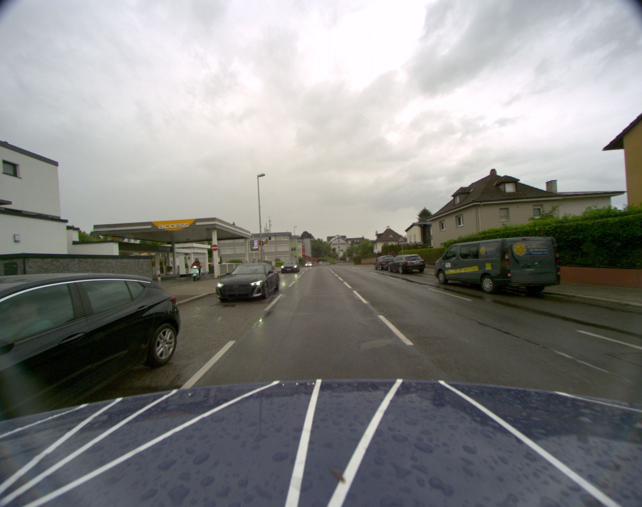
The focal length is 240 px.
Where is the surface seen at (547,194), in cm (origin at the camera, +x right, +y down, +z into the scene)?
(2283, -593, 2446)

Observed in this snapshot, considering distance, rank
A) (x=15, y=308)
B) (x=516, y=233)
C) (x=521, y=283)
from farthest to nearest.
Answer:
(x=516, y=233) > (x=521, y=283) > (x=15, y=308)

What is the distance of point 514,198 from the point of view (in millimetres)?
23717

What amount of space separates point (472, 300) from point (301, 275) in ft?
49.5

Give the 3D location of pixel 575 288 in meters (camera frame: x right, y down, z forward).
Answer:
(9.67, 1.35, 9.13)

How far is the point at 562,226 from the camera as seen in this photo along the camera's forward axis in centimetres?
1067

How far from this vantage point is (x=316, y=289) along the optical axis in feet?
40.3

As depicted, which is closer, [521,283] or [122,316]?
[122,316]

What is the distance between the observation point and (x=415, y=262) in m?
18.0

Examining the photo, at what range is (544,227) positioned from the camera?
11.3m

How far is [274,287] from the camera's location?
11406 mm

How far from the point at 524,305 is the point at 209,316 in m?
9.67

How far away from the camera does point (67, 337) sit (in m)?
2.32

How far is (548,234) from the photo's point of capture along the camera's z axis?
1016 centimetres

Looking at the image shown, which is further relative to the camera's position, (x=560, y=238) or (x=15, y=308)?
(x=560, y=238)

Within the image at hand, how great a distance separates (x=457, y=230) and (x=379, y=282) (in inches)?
723

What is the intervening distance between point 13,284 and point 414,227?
169 feet

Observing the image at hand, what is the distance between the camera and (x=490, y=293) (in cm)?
848

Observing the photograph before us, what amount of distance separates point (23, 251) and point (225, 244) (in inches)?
2433

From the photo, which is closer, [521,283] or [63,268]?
[521,283]

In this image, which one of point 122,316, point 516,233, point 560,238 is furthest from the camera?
point 516,233

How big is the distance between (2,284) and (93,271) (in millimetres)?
2304

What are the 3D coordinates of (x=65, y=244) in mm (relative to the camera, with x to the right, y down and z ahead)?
(-12053, -422, 11182)
